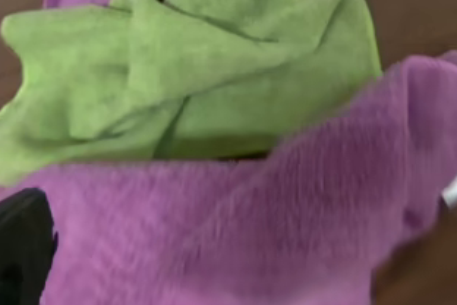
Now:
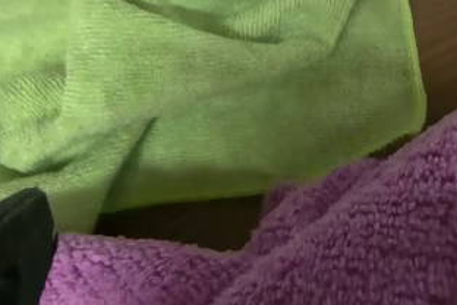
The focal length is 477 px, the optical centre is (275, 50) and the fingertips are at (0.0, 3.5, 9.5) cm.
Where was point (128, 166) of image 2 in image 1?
[168, 134]
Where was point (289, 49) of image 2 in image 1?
[286, 46]
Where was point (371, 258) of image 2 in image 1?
[330, 163]
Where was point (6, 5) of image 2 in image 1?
[72, 21]
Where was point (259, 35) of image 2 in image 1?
[264, 37]
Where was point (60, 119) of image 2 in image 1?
[126, 93]
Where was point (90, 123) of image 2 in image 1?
[148, 96]
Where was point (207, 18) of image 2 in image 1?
[227, 24]
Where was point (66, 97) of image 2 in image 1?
[132, 76]
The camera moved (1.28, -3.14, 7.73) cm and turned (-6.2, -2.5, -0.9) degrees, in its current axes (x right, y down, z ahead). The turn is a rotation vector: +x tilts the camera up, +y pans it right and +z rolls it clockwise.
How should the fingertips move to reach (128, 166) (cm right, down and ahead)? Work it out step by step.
Same point in image 1: (168, 134)
Lens distortion: small
With the camera's turn undone = (168, 134) rotated by (6.2, 2.5, 0.9) degrees = (190, 80)
Disparity in y = 80 - 166 = -86 px
Pixels from centre = 80 - 50 = 30 px
Depth = (focal length * move down - pixels from centre * move ahead) / disparity = (477 * (-3.14) - 30 * 7.73) / (-86) = (-1497.78 - 231.9) / (-86) = -1729.68 / (-86) = 20.1 cm
Right of the camera = (x - centre x) * depth / focal length = (128 - 275) * 20.1 / 477 = -6.2 cm
Down from the camera = (y - centre y) * depth / focal length = (166 - 50) * 20.1 / 477 = 4.9 cm
From the fingertips = (right, down, depth) - fingertips = (-6.2, 4.9, 20.1) - (0.0, 3.5, 9.5) = (-6.2, 1.4, 10.6) cm
Between the fingers? no
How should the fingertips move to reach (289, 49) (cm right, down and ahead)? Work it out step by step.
Same point in image 1: (286, 46)
Lens distortion: small
With the camera's turn undone = (286, 46) rotated by (6.2, 2.5, 0.9) degrees = (307, -6)
Disparity in y = -6 - 49 = -55 px
Pixels from centre = -6 - 50 = -56 px
Depth = (focal length * move down - pixels from centre * move ahead) / disparity = (477 * (-3.14) - (-56) * 7.73) / (-55) = (-1497.78 - (-432.88)) / (-55) = -1064.9 / (-55) = 19.4 cm
Right of the camera = (x - centre x) * depth / focal length = (289 - 275) * 19.4 / 477 = 0.6 cm
Down from the camera = (y - centre y) * depth / focal length = (49 - 50) * 19.4 / 477 = 0.0 cm
From the fingertips = (right, down, depth) - fingertips = (0.6, 0.0, 19.4) - (0.0, 3.5, 9.5) = (0.6, -3.5, 9.9) cm
Between the fingers? no
